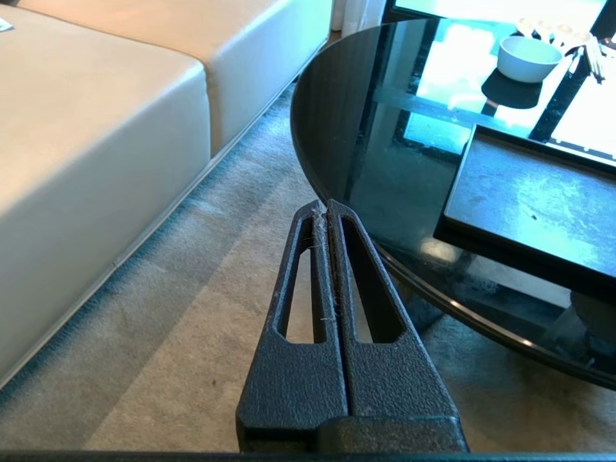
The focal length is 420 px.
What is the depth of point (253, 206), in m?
1.182
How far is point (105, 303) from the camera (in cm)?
94.4
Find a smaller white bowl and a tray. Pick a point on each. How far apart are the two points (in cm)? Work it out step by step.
Smaller white bowl: at (527, 57), depth ~ 85.3 cm
Tray: at (557, 218), depth ~ 55.2 cm
Offset in the image plane ~ 37.1 cm
Depth offset = 85.3 - 55.2 = 30.1 cm
Straight-line distance = sqrt(offset in the image plane**2 + depth offset**2) = sqrt(37.1**2 + 30.1**2) = 47.8 cm
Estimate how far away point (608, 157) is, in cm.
66.8
